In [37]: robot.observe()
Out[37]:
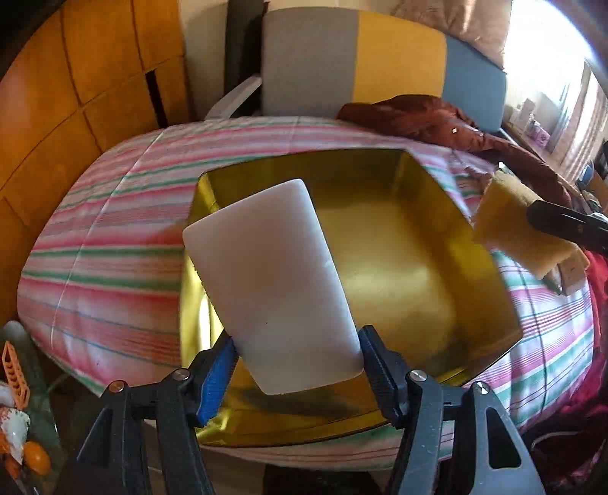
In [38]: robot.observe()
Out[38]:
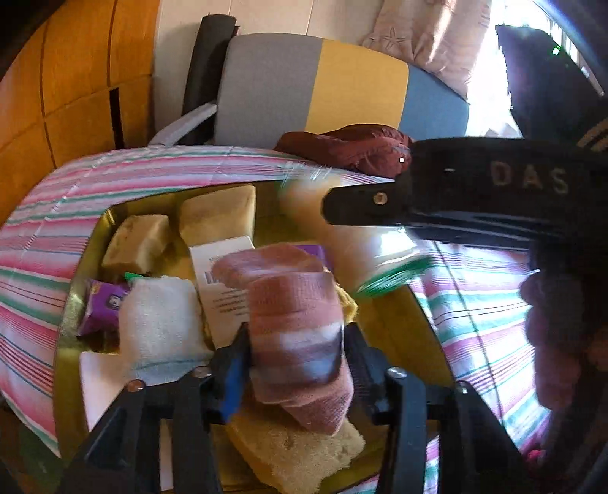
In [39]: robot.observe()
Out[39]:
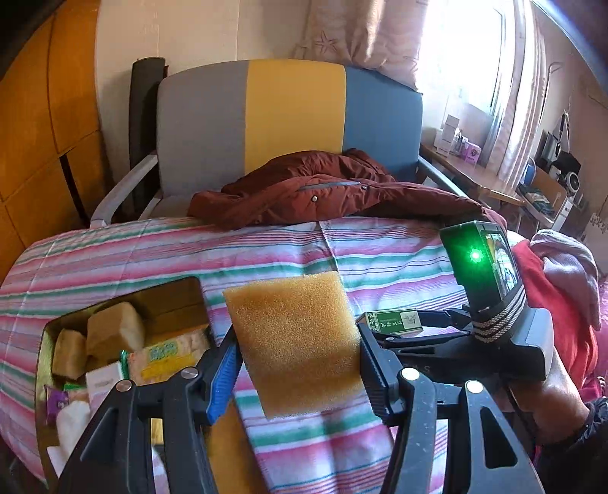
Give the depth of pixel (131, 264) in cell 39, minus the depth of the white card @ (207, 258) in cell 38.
16.1 cm.
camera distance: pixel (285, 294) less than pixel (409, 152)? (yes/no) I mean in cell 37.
Yes.
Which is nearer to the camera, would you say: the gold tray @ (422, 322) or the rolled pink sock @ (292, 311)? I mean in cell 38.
The rolled pink sock.
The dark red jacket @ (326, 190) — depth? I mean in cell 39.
39.6 cm.
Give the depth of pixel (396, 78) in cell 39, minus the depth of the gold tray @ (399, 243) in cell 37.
41.9 cm.
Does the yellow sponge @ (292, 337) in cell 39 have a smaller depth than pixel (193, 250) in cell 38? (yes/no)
Yes.
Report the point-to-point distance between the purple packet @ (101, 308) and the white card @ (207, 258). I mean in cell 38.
10.3 cm.
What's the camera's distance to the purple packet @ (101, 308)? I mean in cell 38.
13.4 cm.
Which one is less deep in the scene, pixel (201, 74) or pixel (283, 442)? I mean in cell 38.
Pixel (283, 442).
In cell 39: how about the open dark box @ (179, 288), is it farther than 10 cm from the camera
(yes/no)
Yes.
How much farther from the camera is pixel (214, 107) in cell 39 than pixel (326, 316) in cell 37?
58.8 cm.
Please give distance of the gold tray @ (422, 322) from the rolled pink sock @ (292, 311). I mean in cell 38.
11.5 cm.
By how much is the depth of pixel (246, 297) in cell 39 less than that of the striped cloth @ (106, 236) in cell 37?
15.6 cm.
